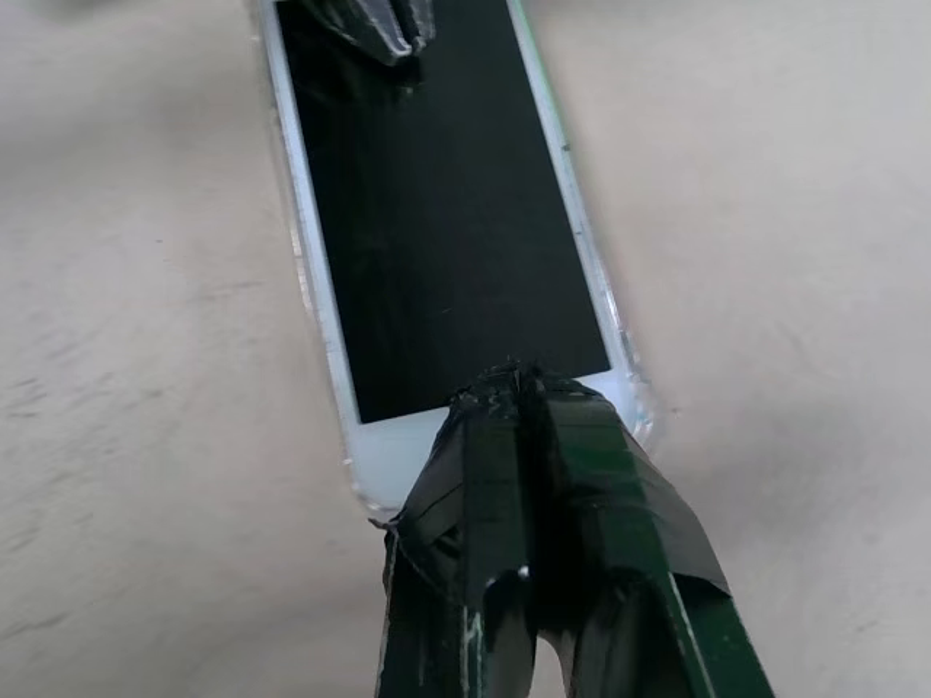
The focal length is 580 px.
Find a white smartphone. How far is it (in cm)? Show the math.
Pixel: (451, 261)
Edge pixels: (302, 265), (573, 180)
Size in the image = sqrt((573 - 302)**2 + (265 - 180)**2) = 284 px
Actual size ~ 5.3 cm
Depth = focal length * actual size / size in the image = 580 * 5.3 / 284 = 10.8 cm
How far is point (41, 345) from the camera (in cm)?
10.1
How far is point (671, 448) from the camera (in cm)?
10.4
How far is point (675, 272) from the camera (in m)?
0.109
